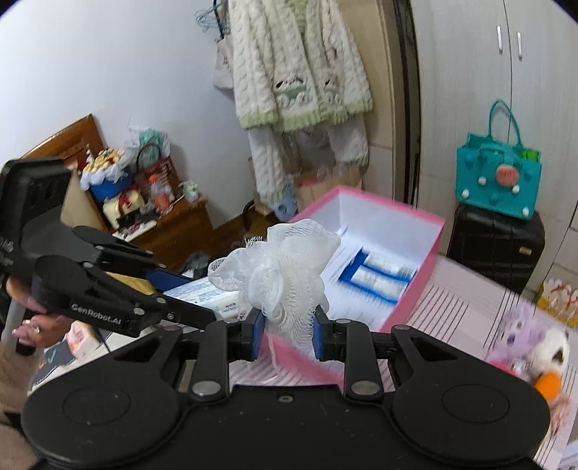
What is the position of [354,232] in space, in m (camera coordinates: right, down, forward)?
(0.134, -0.035, 0.505)

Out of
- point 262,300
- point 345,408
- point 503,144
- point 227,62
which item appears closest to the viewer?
point 345,408

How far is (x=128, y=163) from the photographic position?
1.010 m

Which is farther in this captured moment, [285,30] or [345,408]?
[285,30]

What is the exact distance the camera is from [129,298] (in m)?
0.150

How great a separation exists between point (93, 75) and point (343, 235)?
1320 millimetres

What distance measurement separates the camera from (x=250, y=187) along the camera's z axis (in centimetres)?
170.2

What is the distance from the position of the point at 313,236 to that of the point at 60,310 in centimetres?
16.5

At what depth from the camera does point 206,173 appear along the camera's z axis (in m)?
1.471

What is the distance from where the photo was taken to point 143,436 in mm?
37

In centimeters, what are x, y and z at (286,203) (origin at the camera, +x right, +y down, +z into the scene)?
(0.8, -24.1, 138.0)

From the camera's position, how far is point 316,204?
0.444 m

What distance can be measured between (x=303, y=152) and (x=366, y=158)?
1.378 ft

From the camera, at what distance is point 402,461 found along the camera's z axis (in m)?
0.034

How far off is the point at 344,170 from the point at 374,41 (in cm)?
62.6

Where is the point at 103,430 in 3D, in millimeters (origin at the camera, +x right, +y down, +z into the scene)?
(-37, 36, 36)

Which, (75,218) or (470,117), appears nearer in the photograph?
(470,117)

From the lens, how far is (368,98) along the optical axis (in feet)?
3.098

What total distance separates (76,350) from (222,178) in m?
1.230

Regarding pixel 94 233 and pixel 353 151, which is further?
pixel 353 151

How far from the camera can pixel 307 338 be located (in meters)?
0.125

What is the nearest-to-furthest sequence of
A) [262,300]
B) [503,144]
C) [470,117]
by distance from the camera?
1. [262,300]
2. [503,144]
3. [470,117]

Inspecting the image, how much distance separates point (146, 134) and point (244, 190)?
0.754 meters
